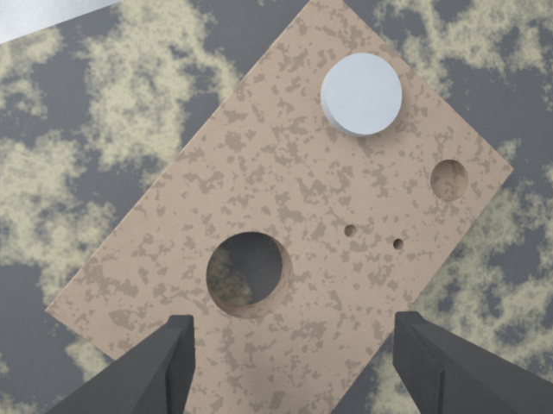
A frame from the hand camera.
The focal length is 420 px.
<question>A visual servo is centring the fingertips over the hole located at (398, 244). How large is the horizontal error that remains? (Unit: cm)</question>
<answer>5.5</answer>
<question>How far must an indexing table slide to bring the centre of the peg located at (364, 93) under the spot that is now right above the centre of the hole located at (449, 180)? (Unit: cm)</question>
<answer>5.0</answer>
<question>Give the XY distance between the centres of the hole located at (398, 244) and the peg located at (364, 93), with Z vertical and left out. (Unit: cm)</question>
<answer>6.0</answer>
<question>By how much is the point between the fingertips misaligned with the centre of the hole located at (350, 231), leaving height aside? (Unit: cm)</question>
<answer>4.3</answer>
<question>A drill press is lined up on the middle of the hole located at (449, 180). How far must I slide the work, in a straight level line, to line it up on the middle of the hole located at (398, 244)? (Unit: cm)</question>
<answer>3.4</answer>
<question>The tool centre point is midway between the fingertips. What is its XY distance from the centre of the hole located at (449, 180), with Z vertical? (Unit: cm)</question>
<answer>8.8</answer>
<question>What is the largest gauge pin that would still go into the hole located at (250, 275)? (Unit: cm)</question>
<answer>3.3</answer>
